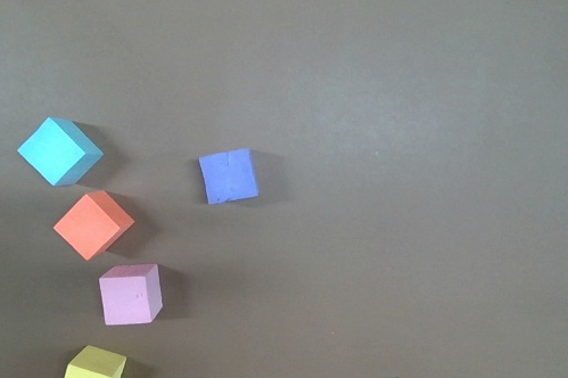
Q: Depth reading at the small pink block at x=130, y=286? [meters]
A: 0.553
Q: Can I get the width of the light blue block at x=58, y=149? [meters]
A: 0.074
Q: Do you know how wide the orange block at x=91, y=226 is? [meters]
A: 0.076
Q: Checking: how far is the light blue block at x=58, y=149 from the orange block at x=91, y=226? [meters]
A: 0.100
